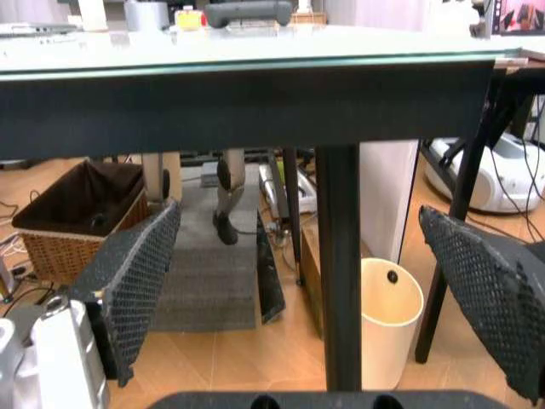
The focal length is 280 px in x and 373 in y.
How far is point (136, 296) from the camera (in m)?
0.08
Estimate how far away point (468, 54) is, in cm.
17.3
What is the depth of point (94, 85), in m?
0.17
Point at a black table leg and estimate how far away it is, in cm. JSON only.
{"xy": [337, 162], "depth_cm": 26.5}
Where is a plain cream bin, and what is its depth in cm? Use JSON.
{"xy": [392, 297], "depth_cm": 90.6}
